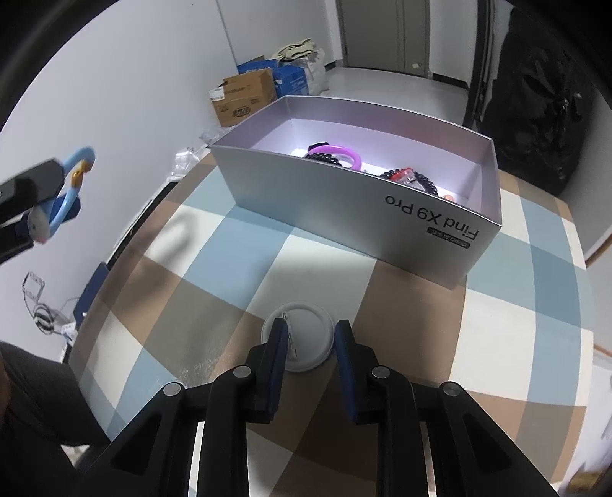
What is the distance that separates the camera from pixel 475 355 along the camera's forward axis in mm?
105

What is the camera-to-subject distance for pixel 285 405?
0.358 feet

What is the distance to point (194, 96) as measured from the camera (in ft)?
2.498

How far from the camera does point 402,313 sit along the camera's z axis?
0.418ft

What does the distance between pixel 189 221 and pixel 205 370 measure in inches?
5.21

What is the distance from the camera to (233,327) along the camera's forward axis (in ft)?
0.448

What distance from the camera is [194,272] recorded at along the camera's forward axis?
16.2cm

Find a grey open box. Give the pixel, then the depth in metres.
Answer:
(344, 214), 0.130 metres

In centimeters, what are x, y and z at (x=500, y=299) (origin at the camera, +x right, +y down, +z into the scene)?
(12.4, 2.2, 11.9)

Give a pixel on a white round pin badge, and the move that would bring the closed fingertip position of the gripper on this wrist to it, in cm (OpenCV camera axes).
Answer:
[301,325], offset (-0.7, -0.4, -0.3)

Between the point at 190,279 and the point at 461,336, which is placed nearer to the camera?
the point at 461,336

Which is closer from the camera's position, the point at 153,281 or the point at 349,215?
the point at 349,215

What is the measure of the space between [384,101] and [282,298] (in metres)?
1.548

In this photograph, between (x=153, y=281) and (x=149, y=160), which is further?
(x=149, y=160)

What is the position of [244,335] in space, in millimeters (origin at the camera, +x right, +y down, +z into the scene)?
(-41, 42, 133)

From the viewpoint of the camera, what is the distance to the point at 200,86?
761 mm

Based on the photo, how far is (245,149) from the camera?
12.6 centimetres

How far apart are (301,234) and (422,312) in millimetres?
96

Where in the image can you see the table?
[516, 306]

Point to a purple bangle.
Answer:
(340,155)

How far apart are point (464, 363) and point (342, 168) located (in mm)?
124
